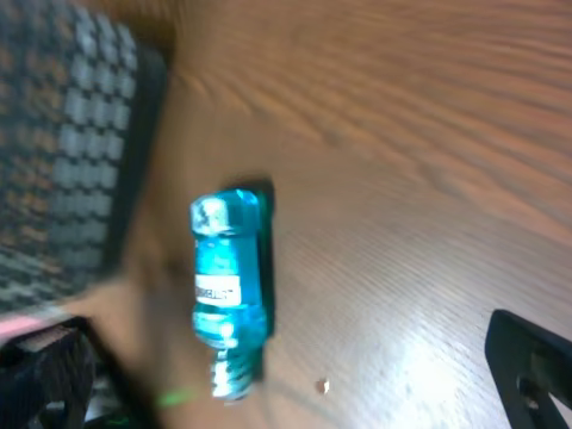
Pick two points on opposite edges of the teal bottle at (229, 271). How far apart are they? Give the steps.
Physical span ~ 17.6 cm
Edge pixels: (229, 190), (231, 399)
Span in pixels = sqrt((231 - 229)**2 + (399 - 190)**2) = 209 px
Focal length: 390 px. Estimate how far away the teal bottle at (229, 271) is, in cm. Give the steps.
Distance from the camera = focal length * physical span / span in pixels = 390 * 17.6 / 209 = 32.8 cm
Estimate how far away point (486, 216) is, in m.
0.219
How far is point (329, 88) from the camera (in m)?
0.293
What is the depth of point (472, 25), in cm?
22.5
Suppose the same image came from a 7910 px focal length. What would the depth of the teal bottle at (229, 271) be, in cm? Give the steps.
Distance from the camera = focal length * physical span / span in pixels = 7910 * 17.6 / 209 = 666.1 cm
